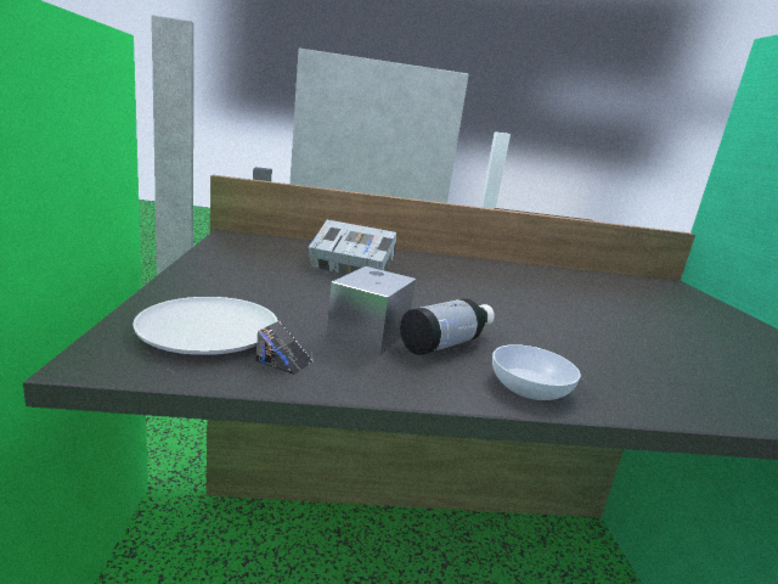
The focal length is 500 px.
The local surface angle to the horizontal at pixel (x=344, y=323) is 90 degrees.
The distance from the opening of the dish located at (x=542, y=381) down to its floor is 2.6 cm.
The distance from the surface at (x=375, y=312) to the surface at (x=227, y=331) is 18.8 cm.
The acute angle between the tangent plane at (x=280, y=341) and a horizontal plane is 36 degrees.
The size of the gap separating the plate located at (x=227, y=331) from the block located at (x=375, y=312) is 6.3 cm.
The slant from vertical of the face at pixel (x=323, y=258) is 25 degrees.
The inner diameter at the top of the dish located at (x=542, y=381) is 9.9 cm.
